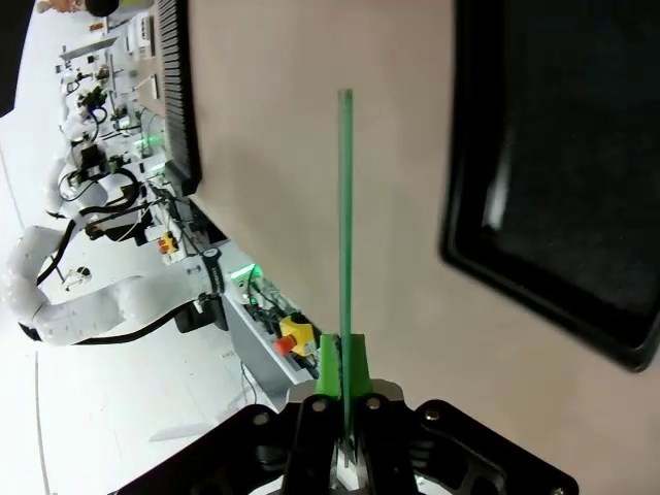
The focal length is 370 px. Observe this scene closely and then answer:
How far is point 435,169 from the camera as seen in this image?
234 millimetres

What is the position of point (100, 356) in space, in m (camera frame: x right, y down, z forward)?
(-2.485, 1.052, 3.344)

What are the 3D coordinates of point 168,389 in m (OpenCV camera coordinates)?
(-1.518, 1.217, 3.070)

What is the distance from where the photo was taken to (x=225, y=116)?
0.516 metres

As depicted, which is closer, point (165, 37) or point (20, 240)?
point (165, 37)

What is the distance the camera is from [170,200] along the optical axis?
1.976 metres

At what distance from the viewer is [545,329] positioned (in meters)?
0.196

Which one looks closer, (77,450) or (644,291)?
(644,291)

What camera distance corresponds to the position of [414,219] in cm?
26.7

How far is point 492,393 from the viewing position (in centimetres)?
24.8

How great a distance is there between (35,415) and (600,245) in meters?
4.156

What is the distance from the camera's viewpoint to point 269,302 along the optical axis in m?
1.010

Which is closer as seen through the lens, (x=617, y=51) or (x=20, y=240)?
(x=617, y=51)

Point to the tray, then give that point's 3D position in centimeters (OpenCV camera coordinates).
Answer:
[547,164], at (10.5, -4.6, 15.7)

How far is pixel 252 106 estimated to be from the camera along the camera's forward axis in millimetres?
430

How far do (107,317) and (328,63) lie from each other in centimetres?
83.2

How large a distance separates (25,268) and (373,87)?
0.961 meters

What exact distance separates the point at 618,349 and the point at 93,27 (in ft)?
17.409

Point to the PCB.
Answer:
[344, 226]
